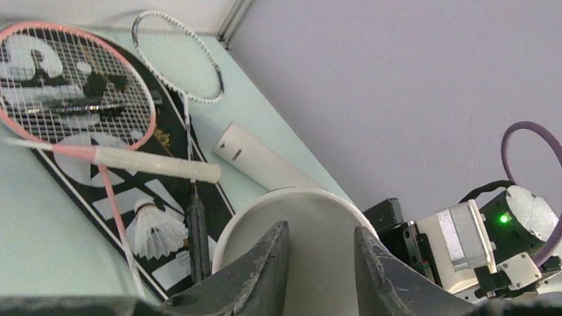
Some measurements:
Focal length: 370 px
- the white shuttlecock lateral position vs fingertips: Left: 21.8 cm.
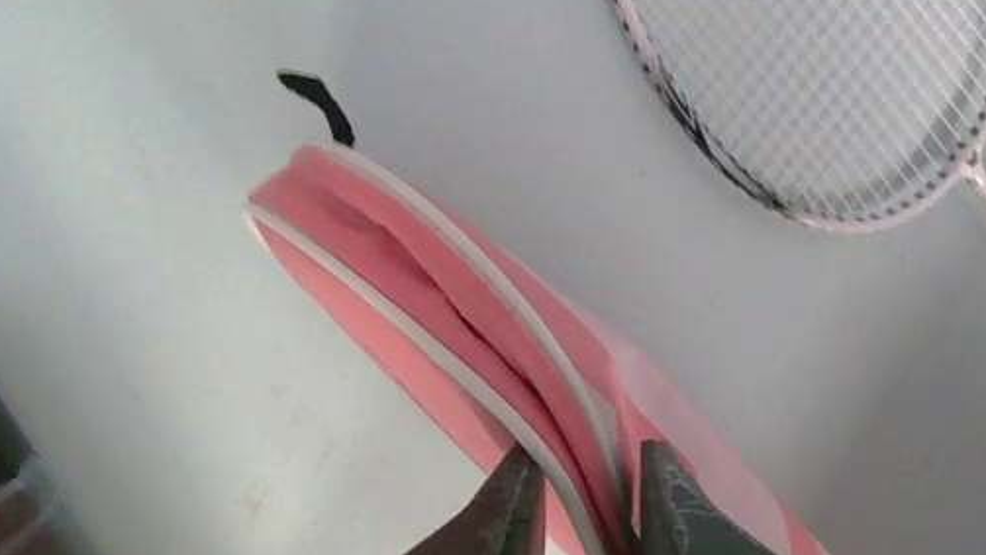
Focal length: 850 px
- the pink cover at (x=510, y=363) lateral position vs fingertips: Left: 1.5 cm.
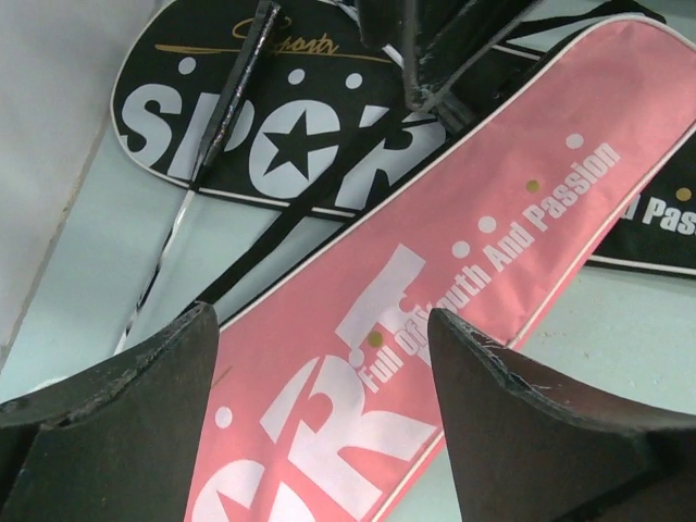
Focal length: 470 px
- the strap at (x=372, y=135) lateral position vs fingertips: Right: 4.5 cm.
